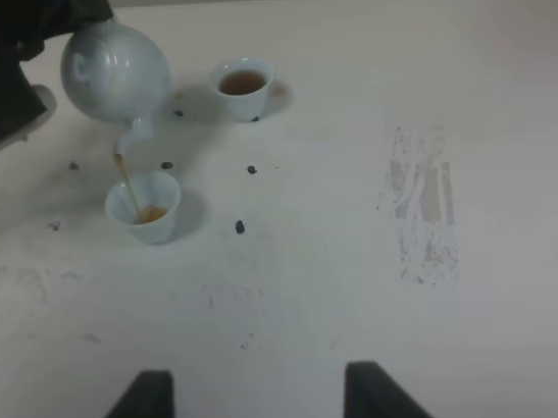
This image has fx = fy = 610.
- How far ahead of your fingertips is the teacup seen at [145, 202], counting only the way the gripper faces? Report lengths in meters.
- 0.366 meters
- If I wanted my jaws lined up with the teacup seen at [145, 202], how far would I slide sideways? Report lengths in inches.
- 2.8 inches left
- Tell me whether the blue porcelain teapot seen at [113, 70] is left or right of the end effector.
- Left
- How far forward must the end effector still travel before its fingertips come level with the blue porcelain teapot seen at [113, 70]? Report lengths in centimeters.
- 31.2 centimeters
